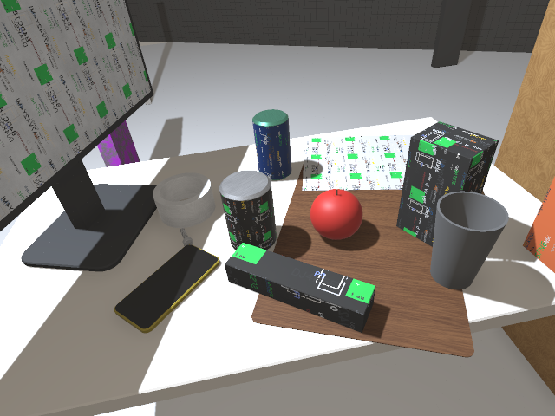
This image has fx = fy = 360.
Let me check the distance from the cup at column 461, row 243 to the box at column 302, row 285. [centimeters] Just the number.
19.2
What distance is there between the phone at column 166, row 288 and the can at column 249, row 209 in centimeters? Just the number.
15.9
Depth ordering question: the point at column 457, row 369 in front of the box at column 302, row 285 relative to the camera? Write 1 for yes and 0 for no.
0
Find the distance between the phone at column 166, row 288 and the camera. [centimeters] Just the number.
50.4
